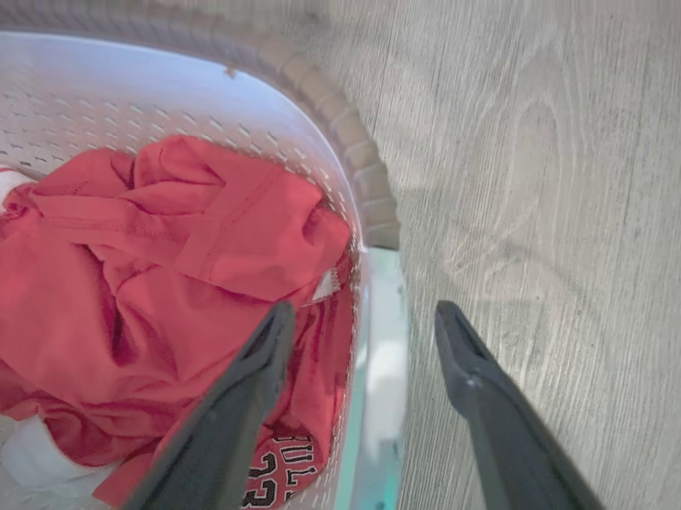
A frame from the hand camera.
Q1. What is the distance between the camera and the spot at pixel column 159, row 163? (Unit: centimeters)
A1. Roughly 17.8 centimeters

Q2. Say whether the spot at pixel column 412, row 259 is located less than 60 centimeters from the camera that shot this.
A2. Yes

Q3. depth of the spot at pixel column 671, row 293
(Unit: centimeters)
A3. Roughly 22.5 centimeters

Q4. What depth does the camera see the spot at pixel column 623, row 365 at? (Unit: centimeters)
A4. Roughly 22.7 centimeters

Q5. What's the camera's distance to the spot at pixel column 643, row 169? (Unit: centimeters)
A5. Roughly 22.8 centimeters

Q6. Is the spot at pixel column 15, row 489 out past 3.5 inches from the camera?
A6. Yes

